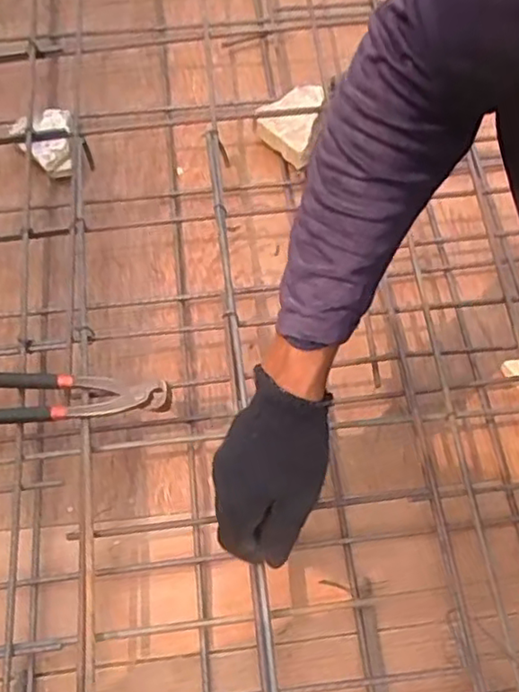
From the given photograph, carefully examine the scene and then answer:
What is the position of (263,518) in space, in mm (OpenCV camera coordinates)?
(3, 131, 461)

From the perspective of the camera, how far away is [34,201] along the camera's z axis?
0.820m

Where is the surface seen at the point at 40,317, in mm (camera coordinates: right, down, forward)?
(-237, -24, 732)

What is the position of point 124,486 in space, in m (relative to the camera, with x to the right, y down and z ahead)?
(-0.133, 0.144, 0.627)

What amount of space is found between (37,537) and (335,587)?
283mm

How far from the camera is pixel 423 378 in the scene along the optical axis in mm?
684

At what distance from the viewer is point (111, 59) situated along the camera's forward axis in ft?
3.114

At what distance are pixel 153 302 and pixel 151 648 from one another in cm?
37.0

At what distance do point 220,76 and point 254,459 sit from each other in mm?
665

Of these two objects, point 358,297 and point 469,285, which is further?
point 469,285

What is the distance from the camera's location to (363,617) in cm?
51.5

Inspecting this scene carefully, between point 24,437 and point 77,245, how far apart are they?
0.223 m

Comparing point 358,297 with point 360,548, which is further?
point 360,548

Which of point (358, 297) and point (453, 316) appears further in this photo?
point (453, 316)

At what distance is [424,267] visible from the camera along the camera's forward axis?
77.1 centimetres

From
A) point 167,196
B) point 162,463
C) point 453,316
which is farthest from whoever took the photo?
point 167,196

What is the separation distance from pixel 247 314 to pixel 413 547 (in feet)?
1.064

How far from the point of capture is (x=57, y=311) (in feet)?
2.403

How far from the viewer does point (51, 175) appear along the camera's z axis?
0.842 metres

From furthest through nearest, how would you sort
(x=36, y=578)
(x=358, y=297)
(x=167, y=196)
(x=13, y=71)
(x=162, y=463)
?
(x=13, y=71)
(x=167, y=196)
(x=162, y=463)
(x=36, y=578)
(x=358, y=297)

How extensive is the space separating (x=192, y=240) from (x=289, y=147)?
162 mm

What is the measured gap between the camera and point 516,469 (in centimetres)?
62.7

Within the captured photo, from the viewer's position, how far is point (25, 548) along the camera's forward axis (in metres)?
0.586
